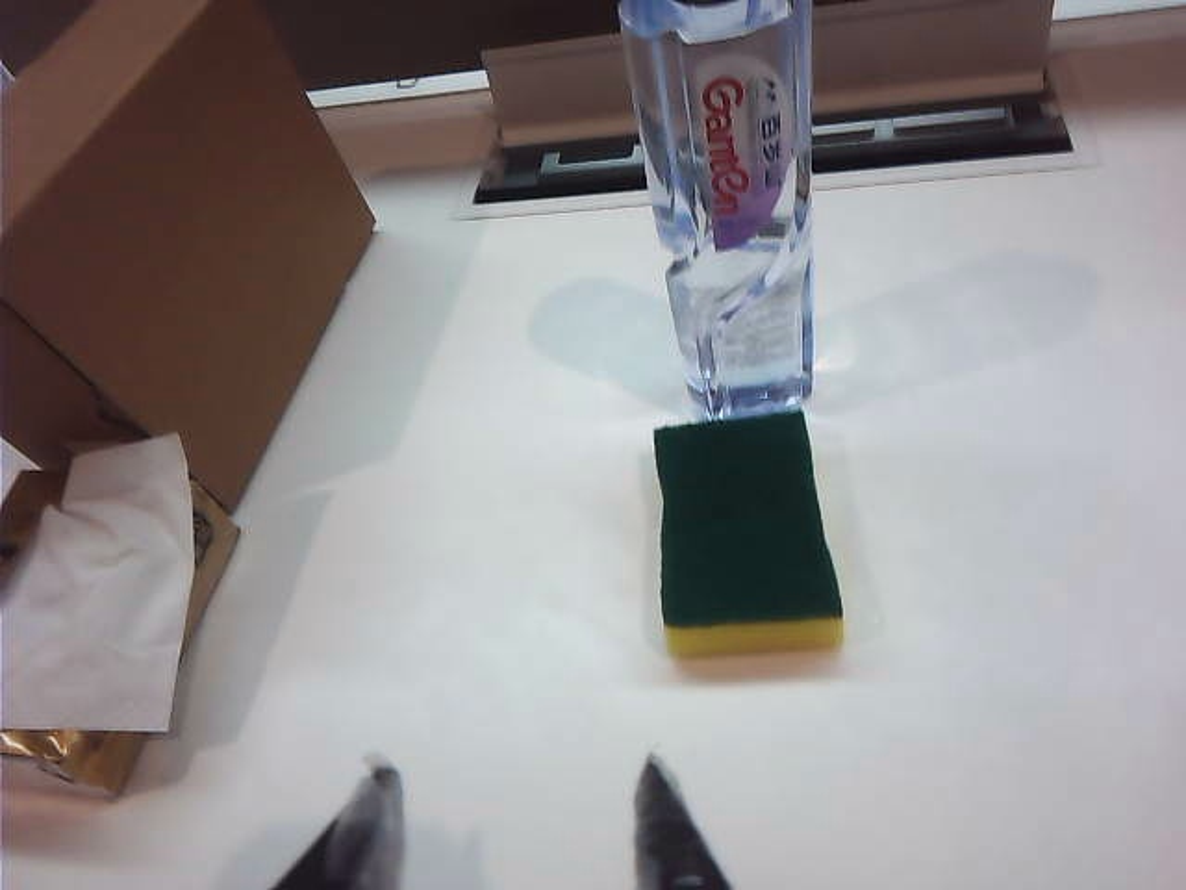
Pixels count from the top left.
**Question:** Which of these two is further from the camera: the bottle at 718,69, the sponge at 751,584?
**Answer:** That would be the sponge.

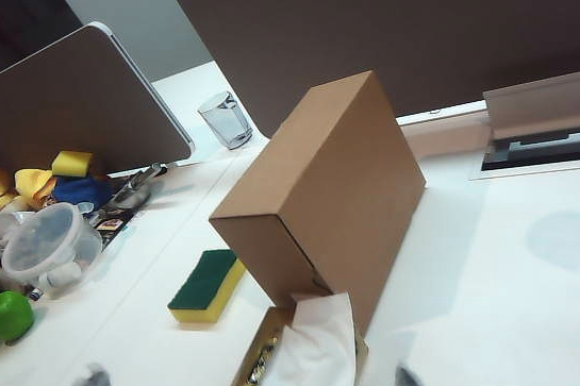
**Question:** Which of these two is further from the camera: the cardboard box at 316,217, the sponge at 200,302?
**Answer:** That would be the sponge.

